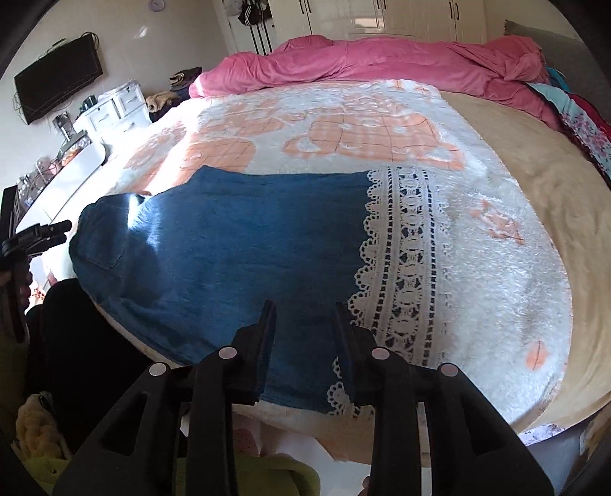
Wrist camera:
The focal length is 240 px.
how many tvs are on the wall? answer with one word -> one
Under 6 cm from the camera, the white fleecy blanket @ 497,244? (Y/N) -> N
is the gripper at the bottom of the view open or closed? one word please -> open
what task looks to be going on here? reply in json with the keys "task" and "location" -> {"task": "folding or laying out clothing", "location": "bed"}
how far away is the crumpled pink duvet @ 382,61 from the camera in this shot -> about 57.2 cm
